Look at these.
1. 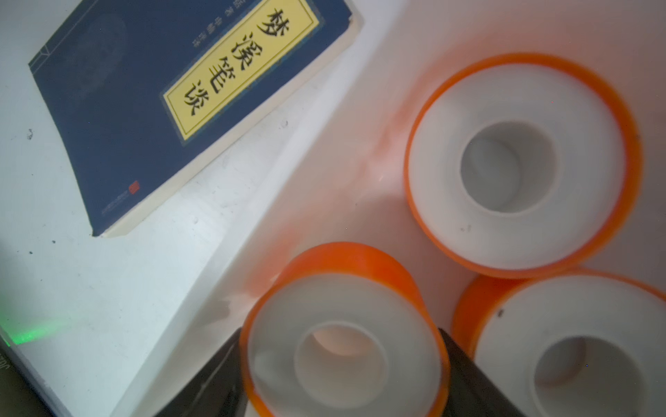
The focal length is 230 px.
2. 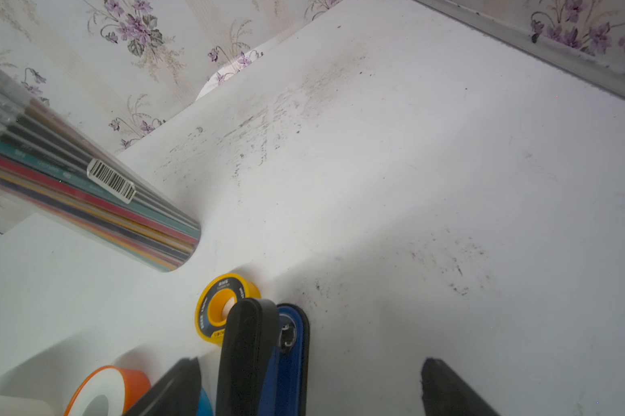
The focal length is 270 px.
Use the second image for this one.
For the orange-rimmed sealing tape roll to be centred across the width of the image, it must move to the right.
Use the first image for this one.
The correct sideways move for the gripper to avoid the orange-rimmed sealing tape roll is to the left.
